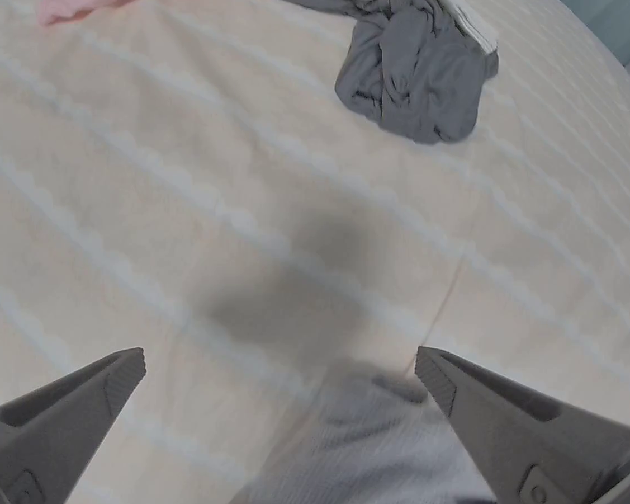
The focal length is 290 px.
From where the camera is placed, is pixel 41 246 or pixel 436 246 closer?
pixel 41 246

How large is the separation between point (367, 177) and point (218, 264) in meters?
0.138

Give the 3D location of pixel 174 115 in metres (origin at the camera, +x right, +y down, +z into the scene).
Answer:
(-0.115, -0.111, 0.204)

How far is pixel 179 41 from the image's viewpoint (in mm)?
218

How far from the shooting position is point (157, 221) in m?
0.189

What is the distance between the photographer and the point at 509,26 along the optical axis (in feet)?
1.256

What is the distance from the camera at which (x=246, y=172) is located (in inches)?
8.31

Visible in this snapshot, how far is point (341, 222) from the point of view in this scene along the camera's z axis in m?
0.223

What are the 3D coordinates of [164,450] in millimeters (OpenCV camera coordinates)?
(-98, 141, 165)

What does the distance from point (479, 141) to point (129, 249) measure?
1.141ft

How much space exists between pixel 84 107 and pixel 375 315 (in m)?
0.301

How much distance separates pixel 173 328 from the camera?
181mm

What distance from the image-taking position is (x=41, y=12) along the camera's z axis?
0.566ft

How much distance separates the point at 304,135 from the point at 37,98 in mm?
261

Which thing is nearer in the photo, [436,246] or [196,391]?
[196,391]

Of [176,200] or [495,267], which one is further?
[495,267]

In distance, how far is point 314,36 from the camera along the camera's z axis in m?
0.259

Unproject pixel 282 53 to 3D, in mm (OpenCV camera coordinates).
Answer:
(-29, -195, 244)

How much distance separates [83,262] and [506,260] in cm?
36.1

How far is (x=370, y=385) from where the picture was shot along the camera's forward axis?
0.209 meters

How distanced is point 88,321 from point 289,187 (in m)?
0.179
